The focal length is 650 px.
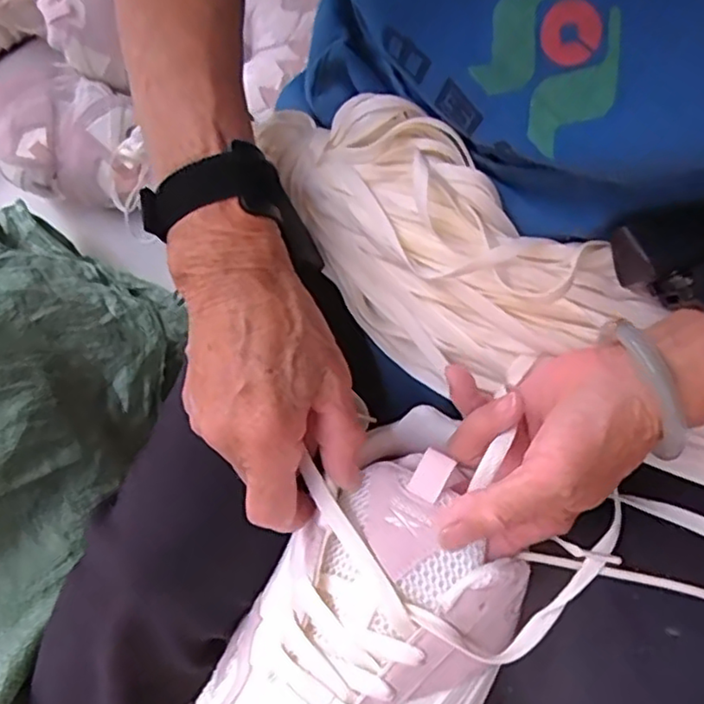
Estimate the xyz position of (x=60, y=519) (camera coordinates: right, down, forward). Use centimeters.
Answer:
(-23.3, 13.4, 51.9)

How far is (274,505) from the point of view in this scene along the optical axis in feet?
0.941

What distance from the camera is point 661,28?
244 millimetres

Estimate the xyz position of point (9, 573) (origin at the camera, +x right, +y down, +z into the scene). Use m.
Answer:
(-0.250, 0.162, 0.474)

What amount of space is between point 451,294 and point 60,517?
377 mm

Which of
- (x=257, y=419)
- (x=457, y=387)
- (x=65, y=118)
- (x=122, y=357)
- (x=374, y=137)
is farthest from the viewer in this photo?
(x=65, y=118)

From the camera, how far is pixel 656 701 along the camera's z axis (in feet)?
0.842

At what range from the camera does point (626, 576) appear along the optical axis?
28.6 cm

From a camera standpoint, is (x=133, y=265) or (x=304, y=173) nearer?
(x=304, y=173)

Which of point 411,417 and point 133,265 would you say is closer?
point 411,417

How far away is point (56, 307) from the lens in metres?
0.608

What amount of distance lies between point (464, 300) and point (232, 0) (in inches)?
7.41

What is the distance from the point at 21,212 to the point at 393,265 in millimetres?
630

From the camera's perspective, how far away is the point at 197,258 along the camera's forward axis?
11.40 inches

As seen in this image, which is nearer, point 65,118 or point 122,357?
point 122,357

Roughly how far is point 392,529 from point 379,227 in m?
0.151

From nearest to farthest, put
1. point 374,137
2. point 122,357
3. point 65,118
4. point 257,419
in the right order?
point 257,419, point 374,137, point 122,357, point 65,118

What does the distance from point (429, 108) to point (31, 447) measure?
1.326ft

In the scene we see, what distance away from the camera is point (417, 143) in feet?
1.123

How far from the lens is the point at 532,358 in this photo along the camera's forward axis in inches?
13.25

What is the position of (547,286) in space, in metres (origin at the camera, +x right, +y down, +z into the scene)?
(0.097, -0.033, 0.323)

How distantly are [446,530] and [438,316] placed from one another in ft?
0.386

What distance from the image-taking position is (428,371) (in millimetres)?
365
